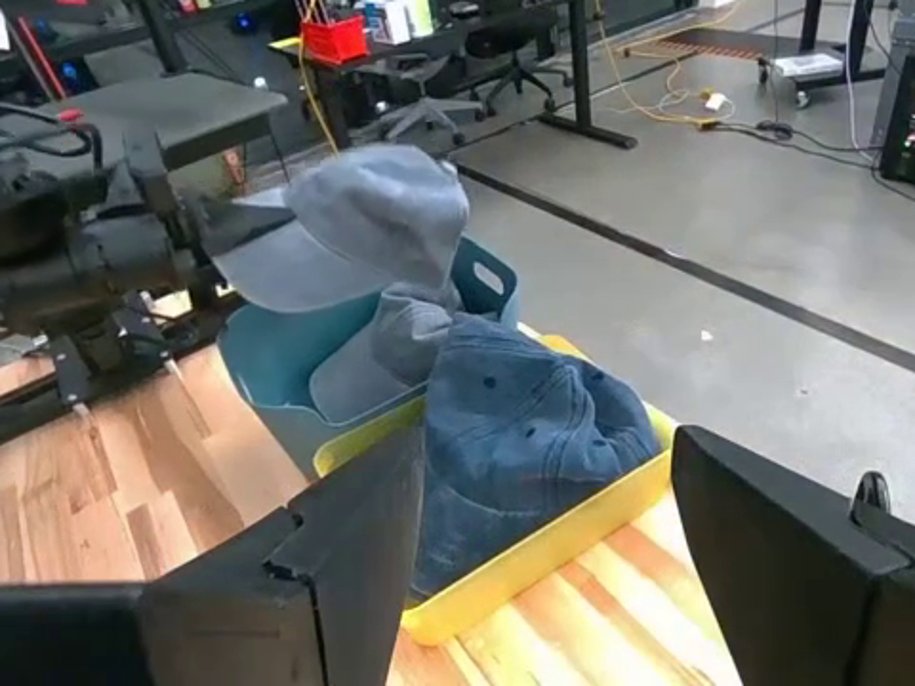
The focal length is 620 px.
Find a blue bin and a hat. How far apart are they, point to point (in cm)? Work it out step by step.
Blue bin: pixel (273, 343), depth: about 65.5 cm
Hat: pixel (380, 208), depth: about 48.6 cm
Gap across the image: about 18.1 cm
Depth gap = 65.5 - 48.6 = 16.9 cm
Straight-line distance = sqrt(gap across the image^2 + depth gap^2) = sqrt(18.1^2 + 16.9^2) = 24.8 cm
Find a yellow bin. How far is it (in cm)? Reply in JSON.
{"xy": [481, 591], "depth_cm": 43.5}
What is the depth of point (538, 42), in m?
4.372
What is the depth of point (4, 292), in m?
0.412
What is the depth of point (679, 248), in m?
2.462
